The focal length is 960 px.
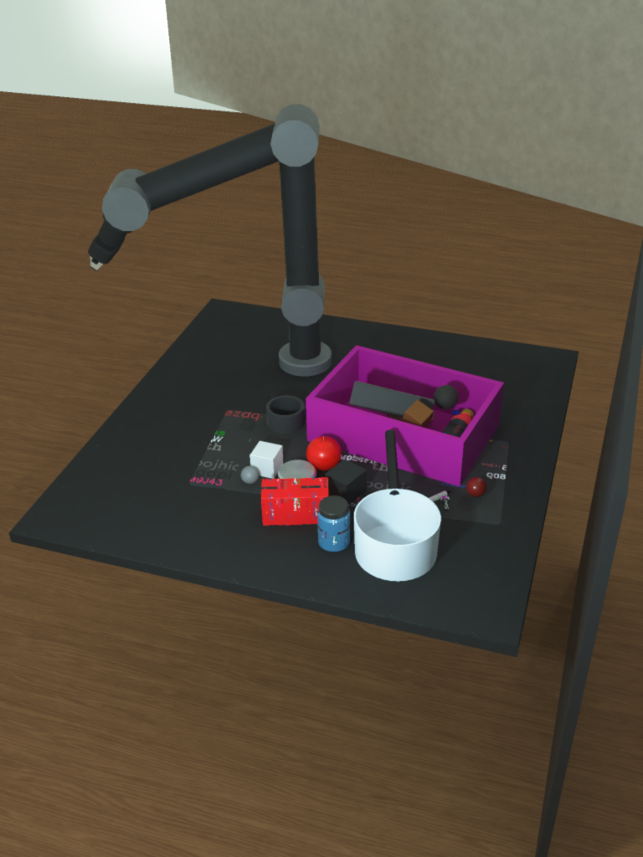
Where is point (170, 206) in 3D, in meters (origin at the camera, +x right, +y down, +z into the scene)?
(-0.839, -1.234, 5.323)

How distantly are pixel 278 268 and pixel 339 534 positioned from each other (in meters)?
2.96

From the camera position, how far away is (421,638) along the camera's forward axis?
2752 millimetres

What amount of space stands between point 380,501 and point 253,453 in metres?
0.33

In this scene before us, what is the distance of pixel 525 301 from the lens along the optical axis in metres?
4.37

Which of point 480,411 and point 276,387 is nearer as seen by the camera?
point 480,411

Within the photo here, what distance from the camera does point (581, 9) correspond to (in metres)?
4.71

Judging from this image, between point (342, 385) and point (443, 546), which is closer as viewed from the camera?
point (443, 546)

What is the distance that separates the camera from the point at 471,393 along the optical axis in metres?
2.26

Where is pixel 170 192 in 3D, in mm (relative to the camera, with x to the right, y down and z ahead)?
(-343, -536, 2174)

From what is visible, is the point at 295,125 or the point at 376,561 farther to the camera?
the point at 295,125

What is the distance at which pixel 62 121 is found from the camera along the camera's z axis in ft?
21.44

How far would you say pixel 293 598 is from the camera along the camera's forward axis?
184.5cm

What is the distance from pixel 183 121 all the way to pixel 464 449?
5.08m

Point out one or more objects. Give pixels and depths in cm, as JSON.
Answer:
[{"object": "block", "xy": [267, 459], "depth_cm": 210.5}]

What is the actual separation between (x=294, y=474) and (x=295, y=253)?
0.56 m

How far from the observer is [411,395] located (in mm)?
2164

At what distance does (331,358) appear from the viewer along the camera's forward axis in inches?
98.39
